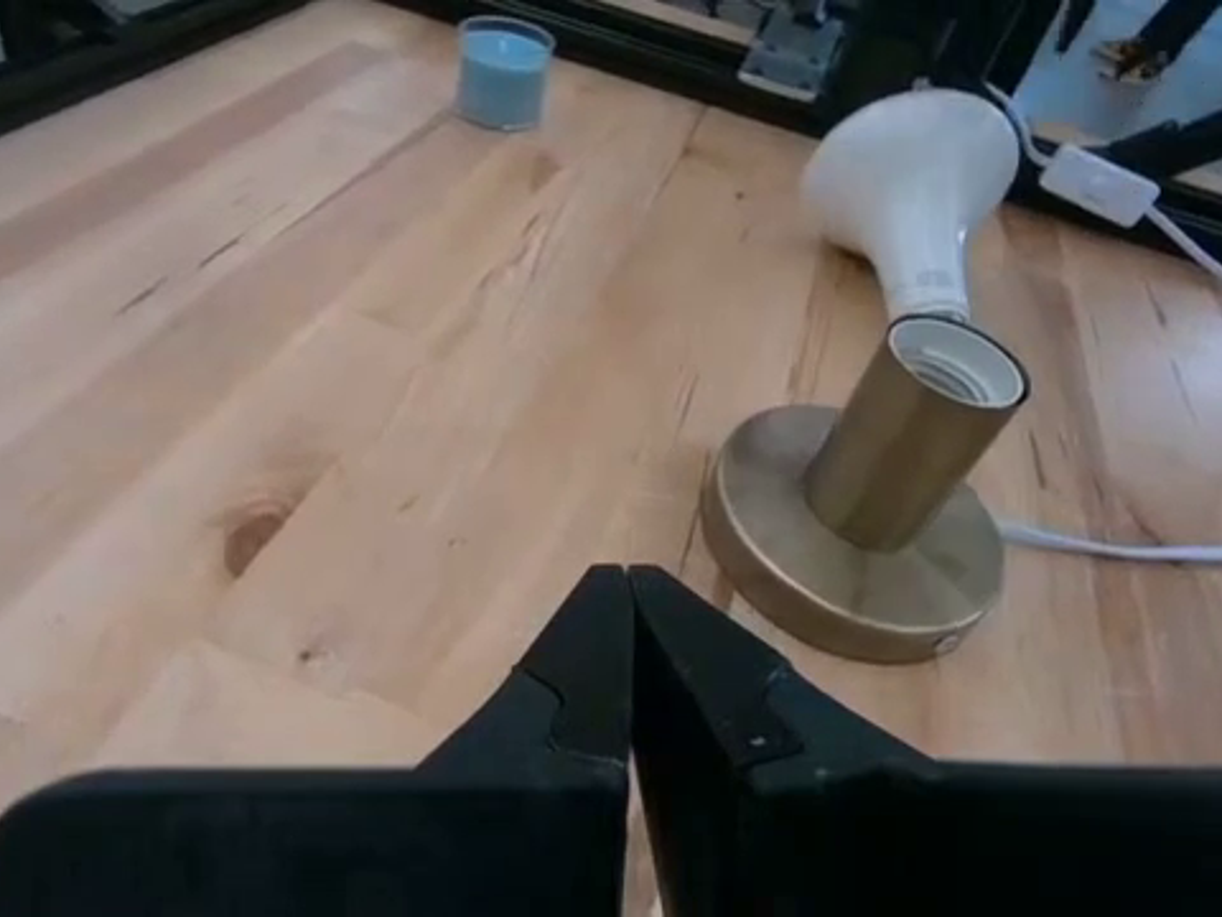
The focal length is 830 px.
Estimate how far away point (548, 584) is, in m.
0.246
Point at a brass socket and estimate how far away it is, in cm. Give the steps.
Location: (943, 385)
Edges: (831, 527), (981, 331)
Size in pixels = sqrt((981 - 831)**2 + (527 - 331)**2) = 247 px
True size ~ 7.1 cm
Distance = focal length * true size / size in pixels = 830 * 7.1 / 247 = 23.9 cm
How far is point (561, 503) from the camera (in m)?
0.270
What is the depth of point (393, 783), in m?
0.035
